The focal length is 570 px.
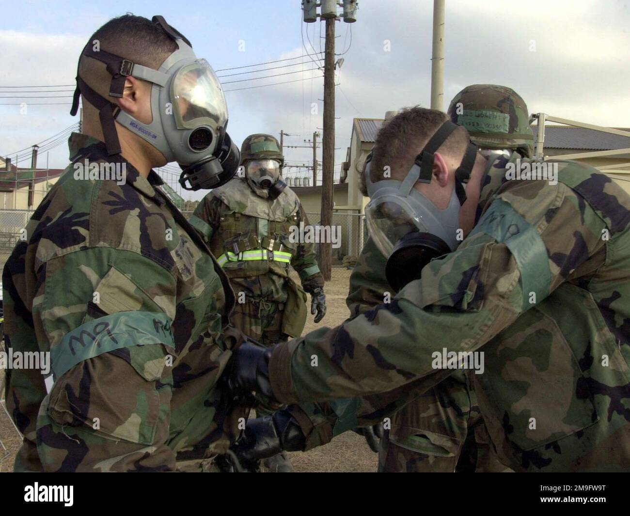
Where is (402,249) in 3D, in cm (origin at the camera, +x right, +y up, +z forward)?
(37, 4, 237)

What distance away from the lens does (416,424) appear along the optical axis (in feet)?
10.2

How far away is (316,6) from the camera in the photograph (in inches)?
669

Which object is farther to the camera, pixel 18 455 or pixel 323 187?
pixel 323 187

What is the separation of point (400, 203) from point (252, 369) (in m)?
0.88

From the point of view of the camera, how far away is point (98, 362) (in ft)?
4.64

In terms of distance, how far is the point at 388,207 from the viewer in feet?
7.73

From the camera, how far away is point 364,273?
3.41 meters

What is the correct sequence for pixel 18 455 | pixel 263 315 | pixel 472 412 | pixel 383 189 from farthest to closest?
pixel 263 315
pixel 472 412
pixel 383 189
pixel 18 455

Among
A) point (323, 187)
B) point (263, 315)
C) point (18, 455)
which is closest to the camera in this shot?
point (18, 455)

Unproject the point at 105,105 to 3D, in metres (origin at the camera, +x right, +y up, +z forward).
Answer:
(-0.67, 0.49, 1.82)

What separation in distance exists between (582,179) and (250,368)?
134 centimetres

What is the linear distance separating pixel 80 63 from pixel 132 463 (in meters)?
1.30

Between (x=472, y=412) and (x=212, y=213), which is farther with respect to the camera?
(x=212, y=213)

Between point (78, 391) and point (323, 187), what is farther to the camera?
point (323, 187)

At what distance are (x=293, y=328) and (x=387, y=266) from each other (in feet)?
11.7

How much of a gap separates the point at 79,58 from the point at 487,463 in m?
3.00

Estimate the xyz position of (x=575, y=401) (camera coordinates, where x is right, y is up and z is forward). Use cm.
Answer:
(90, -49, 196)

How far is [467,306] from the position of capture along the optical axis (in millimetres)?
1778

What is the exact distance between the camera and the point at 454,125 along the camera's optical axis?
2342 mm

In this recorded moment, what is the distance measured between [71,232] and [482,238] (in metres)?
1.25

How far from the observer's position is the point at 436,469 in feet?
10.0

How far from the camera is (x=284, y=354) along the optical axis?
2084 mm
